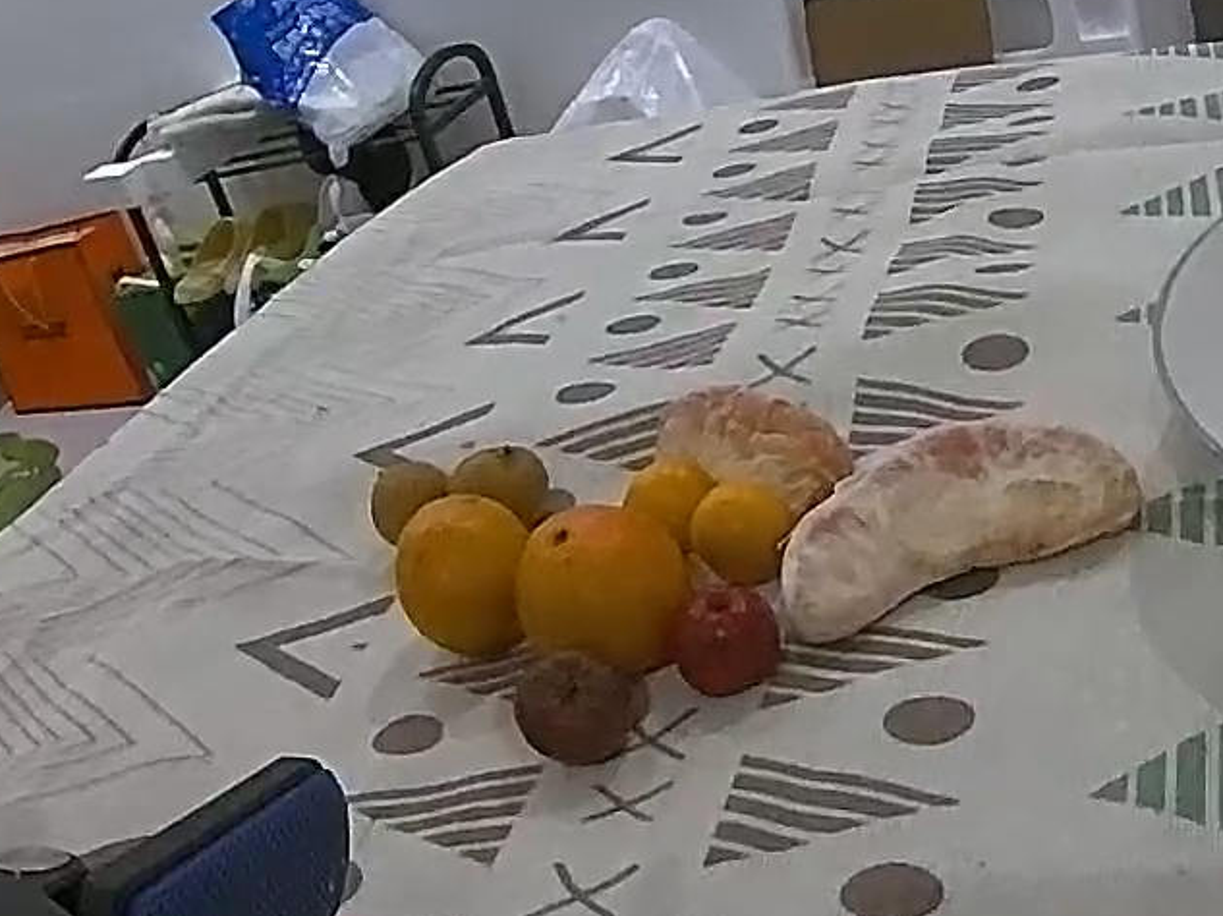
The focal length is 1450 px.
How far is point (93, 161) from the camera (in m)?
2.371
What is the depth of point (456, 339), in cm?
52.2
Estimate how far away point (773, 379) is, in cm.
42.3
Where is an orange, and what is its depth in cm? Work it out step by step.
Location: (603, 586)
Endpoints: (519, 561), (680, 604)
Size in pixels = √((680 - 519)² + (604 - 561)²) = 167 px
Actual size ≈ 3.9 cm
Depth = focal length × actual size / size in pixels = 1450 × 3.9 / 167 = 33.9 cm
